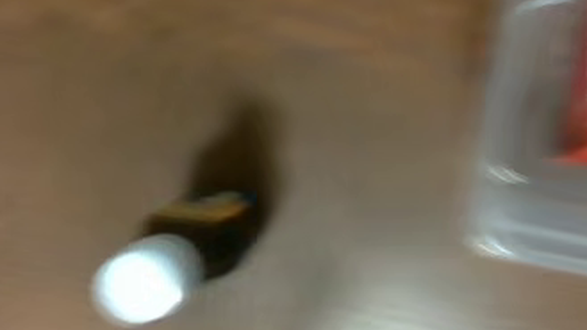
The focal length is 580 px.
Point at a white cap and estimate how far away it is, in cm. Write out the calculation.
Pixel: (150, 275)
Edges: (124, 248), (171, 313)
Apparent size = √((171 - 124)² + (313 - 248)²) = 80 px
Physical size ≈ 3.1 cm
Distance = focal length · physical size / apparent size = 580 · 3.1 / 80 = 22.5 cm
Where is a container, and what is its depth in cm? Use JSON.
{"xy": [571, 218], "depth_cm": 32.3}
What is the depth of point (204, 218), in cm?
26.8
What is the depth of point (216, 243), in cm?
26.2
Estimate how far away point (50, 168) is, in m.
0.332
